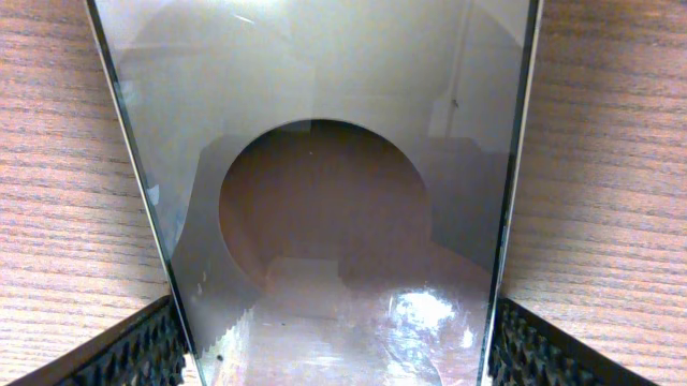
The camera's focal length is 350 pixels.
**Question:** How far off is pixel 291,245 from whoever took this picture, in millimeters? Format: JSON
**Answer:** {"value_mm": 78}

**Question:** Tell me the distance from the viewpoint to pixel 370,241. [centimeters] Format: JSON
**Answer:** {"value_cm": 7.7}

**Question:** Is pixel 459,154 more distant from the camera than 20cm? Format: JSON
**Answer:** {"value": false}

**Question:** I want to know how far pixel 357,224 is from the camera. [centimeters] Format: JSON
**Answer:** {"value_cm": 7.6}

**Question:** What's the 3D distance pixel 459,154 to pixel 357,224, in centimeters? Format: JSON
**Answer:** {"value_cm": 2.5}

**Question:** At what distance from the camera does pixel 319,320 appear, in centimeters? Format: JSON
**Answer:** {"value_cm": 8.6}

